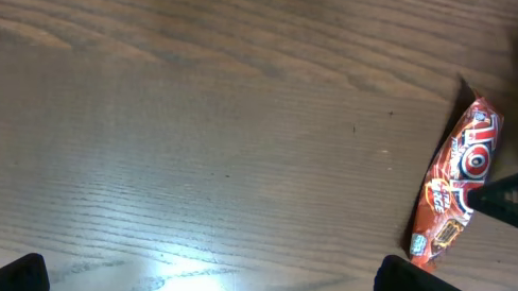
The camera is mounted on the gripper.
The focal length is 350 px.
How far must you still advance to be level with the red candy bar? No need to be exact.
Answer: Approximately 21 centimetres.
How far is the red candy bar displaced sideways from the gripper fingers? No need to be exact.
Answer: Right by 24 centimetres.
